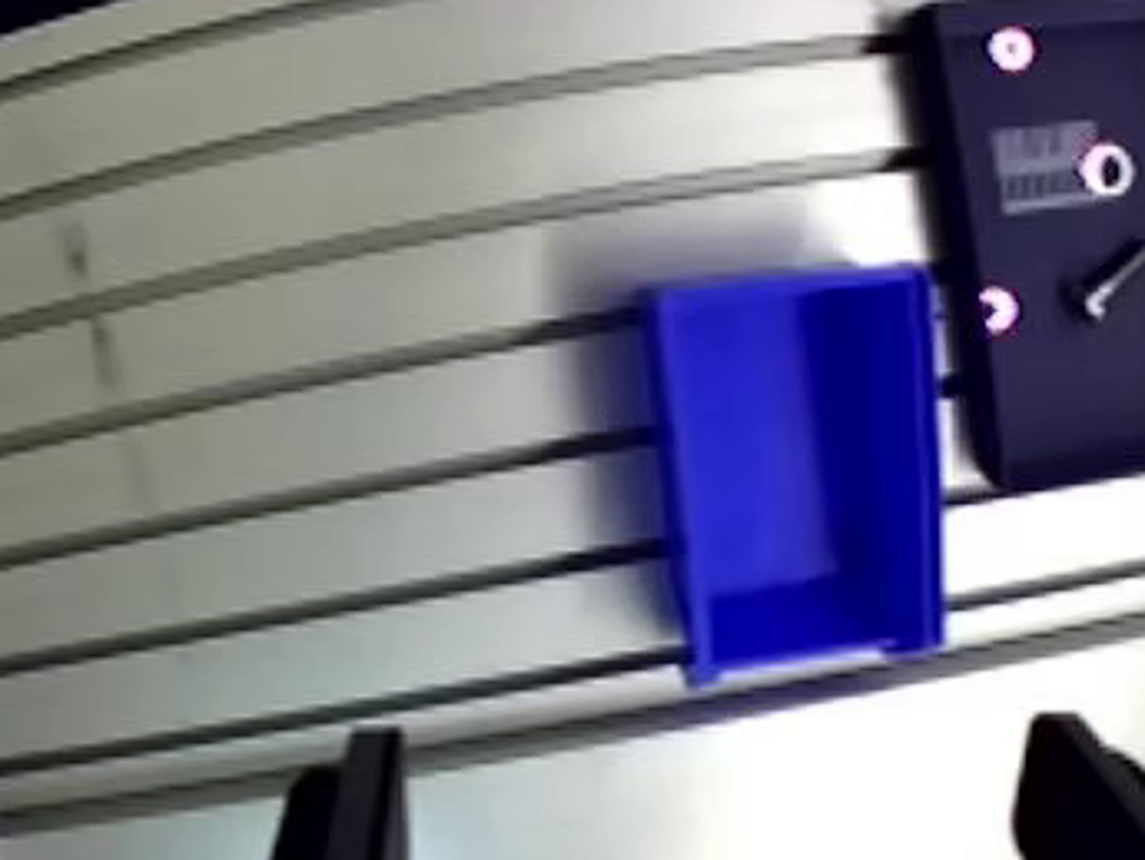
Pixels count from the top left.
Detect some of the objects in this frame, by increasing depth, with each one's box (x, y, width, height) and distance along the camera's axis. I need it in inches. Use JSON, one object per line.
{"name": "white ring", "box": [1079, 139, 56, 60], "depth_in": 18.9}
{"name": "blue plastic bin", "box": [647, 269, 296, 415], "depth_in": 20.6}

